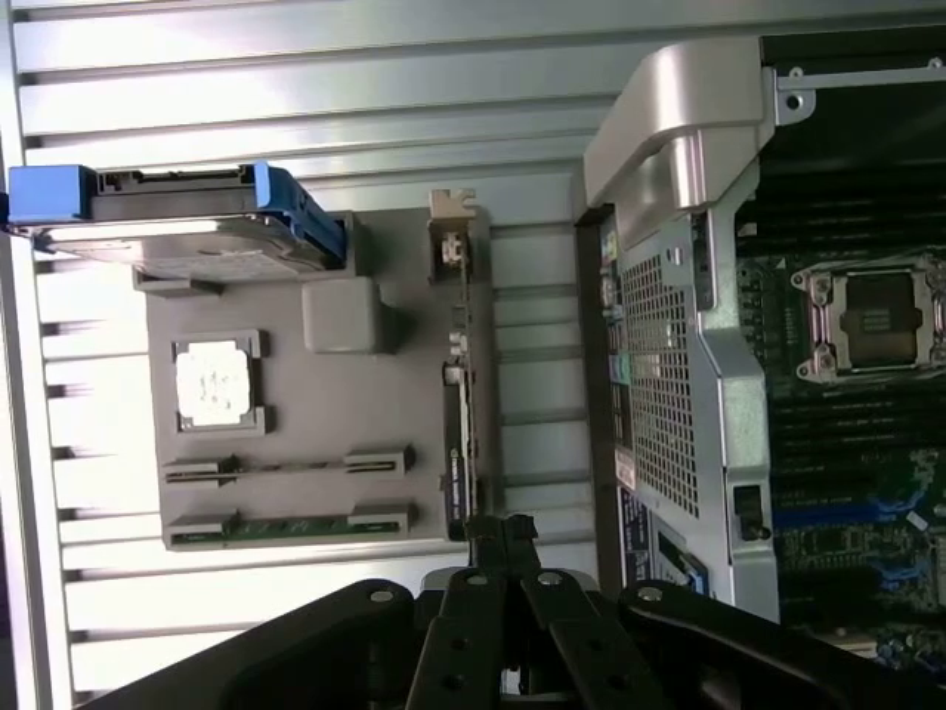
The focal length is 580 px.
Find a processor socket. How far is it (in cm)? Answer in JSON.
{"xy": [875, 311], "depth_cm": 35.2}
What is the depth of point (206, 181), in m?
0.215
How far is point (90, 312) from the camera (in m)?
0.369
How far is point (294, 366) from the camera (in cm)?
36.1
